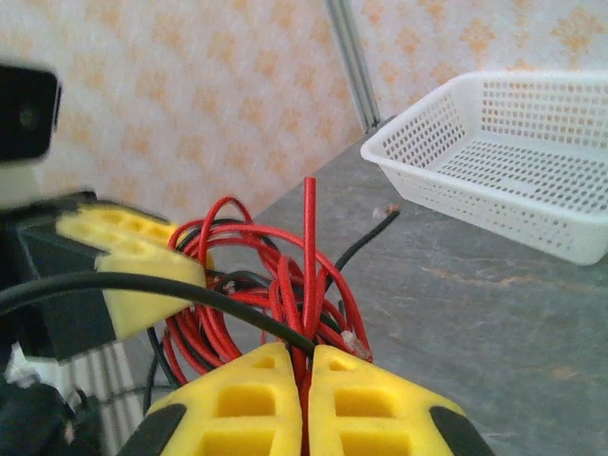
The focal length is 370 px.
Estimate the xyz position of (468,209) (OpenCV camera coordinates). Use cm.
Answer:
(20.1, -1.9, 46.3)

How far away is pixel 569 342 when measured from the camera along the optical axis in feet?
1.133

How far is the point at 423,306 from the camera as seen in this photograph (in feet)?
1.426

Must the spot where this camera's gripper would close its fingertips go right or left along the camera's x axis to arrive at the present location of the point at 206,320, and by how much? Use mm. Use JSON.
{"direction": "left", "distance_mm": 38}

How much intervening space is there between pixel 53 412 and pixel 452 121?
0.672m

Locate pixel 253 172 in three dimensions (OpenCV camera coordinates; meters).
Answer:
(-0.116, -0.111, 0.785)

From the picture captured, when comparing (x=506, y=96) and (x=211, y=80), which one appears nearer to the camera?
(x=506, y=96)

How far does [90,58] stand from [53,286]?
0.627 metres

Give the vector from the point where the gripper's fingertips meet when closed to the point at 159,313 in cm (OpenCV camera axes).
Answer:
(-5.9, 0.0, 5.3)

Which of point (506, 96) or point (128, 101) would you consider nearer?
point (506, 96)

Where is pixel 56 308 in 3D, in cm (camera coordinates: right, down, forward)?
(-9.8, 3.3, 14.4)

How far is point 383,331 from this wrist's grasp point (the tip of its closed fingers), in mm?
359

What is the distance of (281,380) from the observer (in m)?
0.071

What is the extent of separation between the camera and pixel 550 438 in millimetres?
298

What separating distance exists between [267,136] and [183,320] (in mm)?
665

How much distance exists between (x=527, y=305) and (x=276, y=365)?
0.394m

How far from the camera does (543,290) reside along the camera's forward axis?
39.4cm

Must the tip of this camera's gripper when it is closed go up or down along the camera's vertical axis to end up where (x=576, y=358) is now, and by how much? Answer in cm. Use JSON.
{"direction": "down", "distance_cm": 8.6}

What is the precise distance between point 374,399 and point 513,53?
0.630 metres

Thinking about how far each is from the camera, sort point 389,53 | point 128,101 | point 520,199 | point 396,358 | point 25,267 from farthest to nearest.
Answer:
point 389,53 > point 128,101 > point 396,358 > point 520,199 > point 25,267

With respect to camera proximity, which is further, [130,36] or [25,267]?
[130,36]

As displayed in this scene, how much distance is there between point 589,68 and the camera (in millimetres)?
482

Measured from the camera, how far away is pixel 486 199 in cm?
40.9

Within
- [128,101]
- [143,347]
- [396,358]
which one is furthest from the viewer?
[128,101]

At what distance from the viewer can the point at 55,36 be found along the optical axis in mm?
538

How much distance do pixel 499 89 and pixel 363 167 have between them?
0.850 feet

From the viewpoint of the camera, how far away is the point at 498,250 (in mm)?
454
